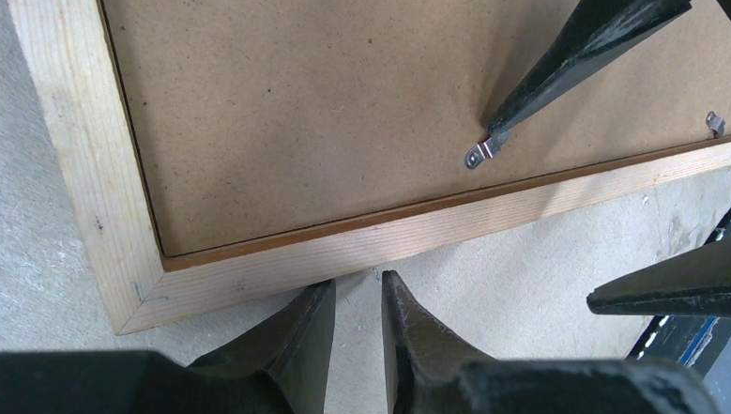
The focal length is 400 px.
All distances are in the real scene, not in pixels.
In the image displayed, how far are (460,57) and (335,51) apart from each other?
0.152ft

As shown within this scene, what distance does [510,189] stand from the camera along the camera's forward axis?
160 mm

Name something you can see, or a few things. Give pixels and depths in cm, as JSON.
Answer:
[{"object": "worktop", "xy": [32, 265], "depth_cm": 11.0}]

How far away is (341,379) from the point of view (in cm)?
16.7

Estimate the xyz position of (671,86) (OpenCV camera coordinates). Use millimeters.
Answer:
(156, -61, 199)

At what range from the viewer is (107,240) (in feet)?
0.316

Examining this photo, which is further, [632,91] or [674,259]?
[632,91]

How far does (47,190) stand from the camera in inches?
4.20

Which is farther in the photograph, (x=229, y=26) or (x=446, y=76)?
(x=446, y=76)

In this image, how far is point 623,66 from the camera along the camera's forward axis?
0.179m

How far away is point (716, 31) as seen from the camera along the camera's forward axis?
20.5cm

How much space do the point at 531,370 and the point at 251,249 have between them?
0.314ft

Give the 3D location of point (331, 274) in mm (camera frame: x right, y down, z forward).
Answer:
(-11, 21, 127)

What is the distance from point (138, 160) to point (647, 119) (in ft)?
0.728

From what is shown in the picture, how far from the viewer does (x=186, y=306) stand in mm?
109

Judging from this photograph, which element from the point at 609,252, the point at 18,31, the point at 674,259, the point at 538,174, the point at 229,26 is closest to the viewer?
the point at 18,31

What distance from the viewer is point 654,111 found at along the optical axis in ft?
0.649

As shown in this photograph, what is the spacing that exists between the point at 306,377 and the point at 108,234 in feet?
0.189
